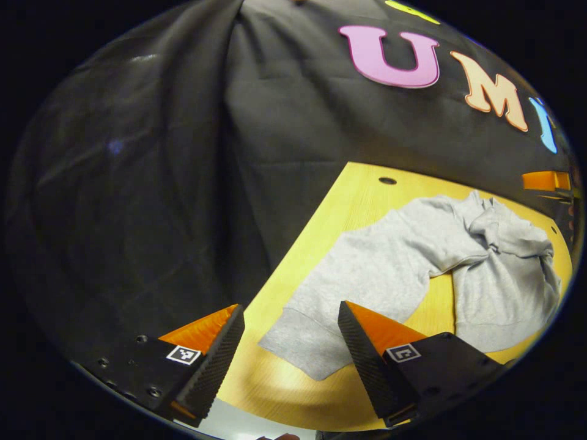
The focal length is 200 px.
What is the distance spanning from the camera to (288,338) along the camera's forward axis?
16.3 centimetres

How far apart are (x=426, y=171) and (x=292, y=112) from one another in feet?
1.57

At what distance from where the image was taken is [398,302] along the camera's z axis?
0.19m

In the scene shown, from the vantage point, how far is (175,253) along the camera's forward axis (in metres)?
0.40

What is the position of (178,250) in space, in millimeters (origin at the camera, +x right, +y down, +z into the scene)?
(-277, 82, 407)

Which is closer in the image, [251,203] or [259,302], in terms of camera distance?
[259,302]

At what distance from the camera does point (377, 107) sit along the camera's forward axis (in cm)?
45.2

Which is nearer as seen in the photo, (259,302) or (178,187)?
(259,302)

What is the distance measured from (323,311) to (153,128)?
0.46 m

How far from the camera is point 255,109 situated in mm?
513

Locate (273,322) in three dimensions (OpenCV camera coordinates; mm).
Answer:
(-21, 127, 185)

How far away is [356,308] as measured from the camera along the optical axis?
0.12 metres

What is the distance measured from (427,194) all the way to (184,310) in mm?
738

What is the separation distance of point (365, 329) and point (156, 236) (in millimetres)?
432

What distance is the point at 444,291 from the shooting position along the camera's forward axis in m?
0.19

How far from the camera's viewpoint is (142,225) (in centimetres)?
32.2

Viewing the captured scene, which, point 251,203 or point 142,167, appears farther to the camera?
point 251,203
